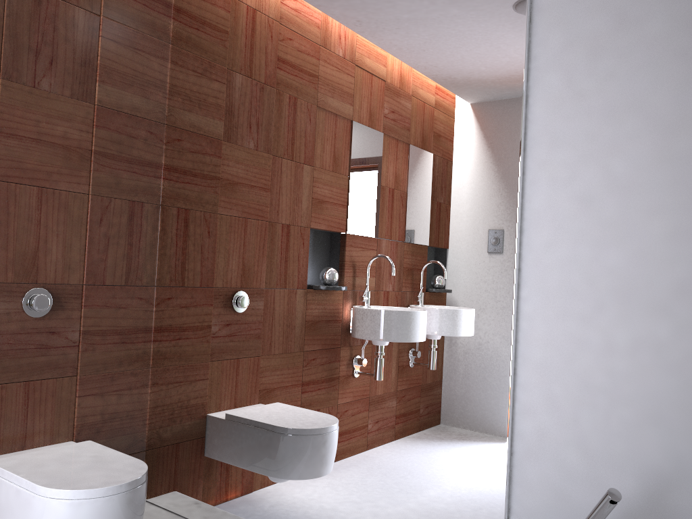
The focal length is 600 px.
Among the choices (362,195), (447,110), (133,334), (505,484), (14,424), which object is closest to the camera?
(505,484)

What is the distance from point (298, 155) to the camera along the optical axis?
193 cm

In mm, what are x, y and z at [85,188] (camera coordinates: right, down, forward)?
(-910, -247, 2094)

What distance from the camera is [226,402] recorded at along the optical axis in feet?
6.77

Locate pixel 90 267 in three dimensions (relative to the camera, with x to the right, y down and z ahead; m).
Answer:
(-0.90, 0.03, 2.11)

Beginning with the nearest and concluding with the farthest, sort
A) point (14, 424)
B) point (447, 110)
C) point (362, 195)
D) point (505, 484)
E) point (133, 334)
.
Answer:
point (505, 484), point (447, 110), point (362, 195), point (14, 424), point (133, 334)

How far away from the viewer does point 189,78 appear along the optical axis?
2.28m

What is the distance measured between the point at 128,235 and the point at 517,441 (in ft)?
5.05

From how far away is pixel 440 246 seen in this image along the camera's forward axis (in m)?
1.61

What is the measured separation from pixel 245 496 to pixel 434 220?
112cm

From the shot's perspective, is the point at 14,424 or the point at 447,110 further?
the point at 14,424

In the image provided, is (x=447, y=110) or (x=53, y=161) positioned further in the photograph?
(x=53, y=161)

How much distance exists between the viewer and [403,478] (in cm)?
164

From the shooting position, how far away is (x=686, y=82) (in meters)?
1.31

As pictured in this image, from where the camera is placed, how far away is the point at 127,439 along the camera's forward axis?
2246mm

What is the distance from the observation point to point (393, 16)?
174cm

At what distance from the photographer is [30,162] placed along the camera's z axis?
194cm

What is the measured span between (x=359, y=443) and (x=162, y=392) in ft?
2.99

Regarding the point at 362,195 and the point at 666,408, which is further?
the point at 362,195

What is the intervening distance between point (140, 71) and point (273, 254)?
92cm

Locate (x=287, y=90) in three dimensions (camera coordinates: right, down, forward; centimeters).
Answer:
(-19, -56, 198)

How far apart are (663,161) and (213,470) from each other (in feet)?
5.53

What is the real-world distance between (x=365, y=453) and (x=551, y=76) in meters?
1.13
